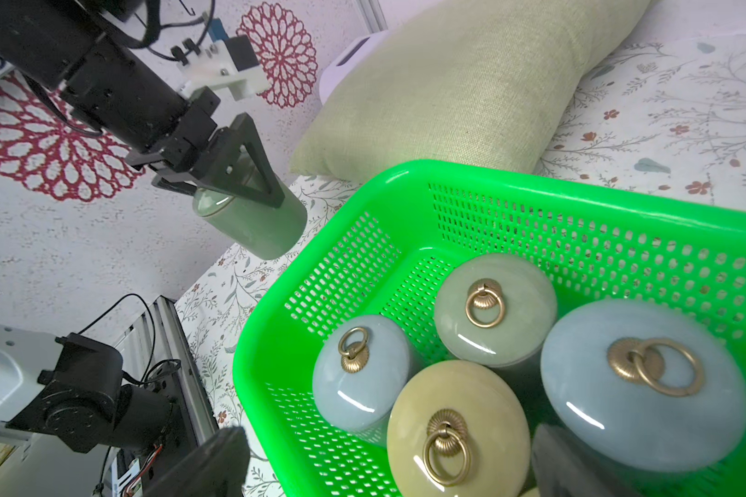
Relative to the gripper, the blue canister at x=363, y=378 is on the left.
Considering only the image's vertical axis, the way the beige canister at x=459, y=445 lies from the grey-green canister at x=494, y=308 is down.
camera-frame move from the blue canister at x=363, y=378 to the beige canister at x=459, y=445: 54 mm right, 15 mm down and 53 mm back
The correct sideways move for the gripper to line up with the grey-green canister at x=494, y=308 is to the right.
